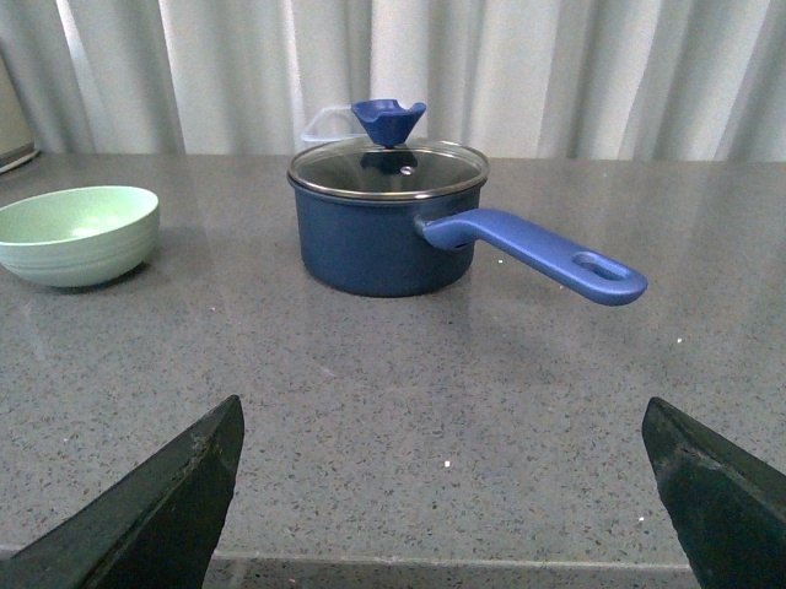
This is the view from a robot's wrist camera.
Compared with the jaws, the long blue handle near (587, 273) is off to the right.
In this image, the dark navy saucepan sits on the gripper's left.
For the fingertips to be even with the dark navy saucepan, the arm must advance ten inches.
In the gripper's forward direction, the gap from the tips to the long blue handle near (587, 273) measures five inches.
